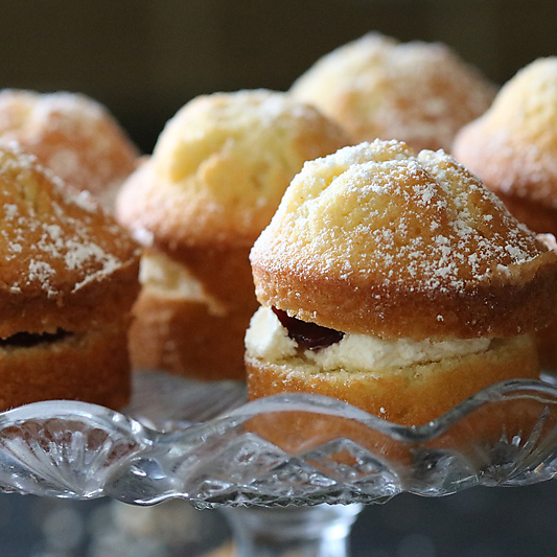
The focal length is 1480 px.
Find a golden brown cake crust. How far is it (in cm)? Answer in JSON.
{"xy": [402, 250], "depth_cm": 31.8}
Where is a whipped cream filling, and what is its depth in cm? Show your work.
Location: (352, 347)
Endpoints: (246, 341), (486, 349)
Apparent size = sqrt((486 - 246)^2 + (349 - 341)^2) = 240 px
Actual size: about 5.3 cm
Depth = focal length * actual size / apparent size = 1480 * 5.3 / 240 = 32.7 cm
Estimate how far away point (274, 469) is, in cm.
30.4
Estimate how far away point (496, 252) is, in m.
0.322
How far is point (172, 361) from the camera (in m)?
0.412
